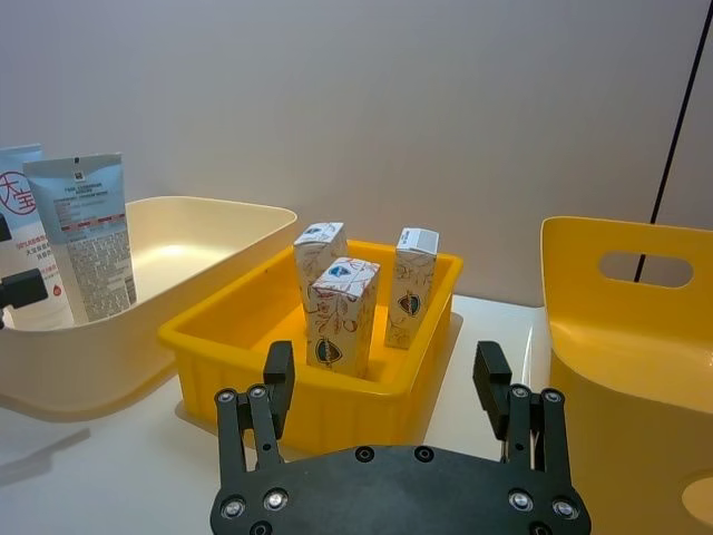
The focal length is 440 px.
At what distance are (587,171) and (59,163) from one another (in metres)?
0.475

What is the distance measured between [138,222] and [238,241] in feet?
0.462

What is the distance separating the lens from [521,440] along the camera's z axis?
13.5 centimetres

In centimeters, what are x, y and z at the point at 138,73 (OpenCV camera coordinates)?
(-29.6, -26.3, 58.5)

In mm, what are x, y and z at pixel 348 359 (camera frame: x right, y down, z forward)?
(-7, 65, 309)

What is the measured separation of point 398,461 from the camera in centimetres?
11.6

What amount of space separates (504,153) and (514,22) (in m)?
0.123

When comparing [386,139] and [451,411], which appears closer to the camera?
[451,411]

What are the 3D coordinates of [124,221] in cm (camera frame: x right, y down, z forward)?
(-20.7, -4.1, 38.5)

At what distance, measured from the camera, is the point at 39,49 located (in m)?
0.626

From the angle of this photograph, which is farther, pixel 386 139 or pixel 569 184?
pixel 386 139

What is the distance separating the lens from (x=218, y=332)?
0.355 meters

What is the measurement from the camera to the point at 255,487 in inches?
4.36

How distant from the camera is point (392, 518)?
4.02 inches

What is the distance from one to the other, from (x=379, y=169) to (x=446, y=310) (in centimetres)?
20.4

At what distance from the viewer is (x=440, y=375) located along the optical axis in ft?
1.257

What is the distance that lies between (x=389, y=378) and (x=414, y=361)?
105mm

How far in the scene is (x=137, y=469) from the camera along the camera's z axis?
280 millimetres

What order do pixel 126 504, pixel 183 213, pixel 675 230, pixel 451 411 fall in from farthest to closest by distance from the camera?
pixel 183 213 > pixel 675 230 > pixel 451 411 > pixel 126 504

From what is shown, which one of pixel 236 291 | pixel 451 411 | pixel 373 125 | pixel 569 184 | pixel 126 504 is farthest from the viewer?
pixel 373 125

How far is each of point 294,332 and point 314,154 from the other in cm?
23.0

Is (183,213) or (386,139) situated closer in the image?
(386,139)

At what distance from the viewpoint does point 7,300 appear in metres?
0.242
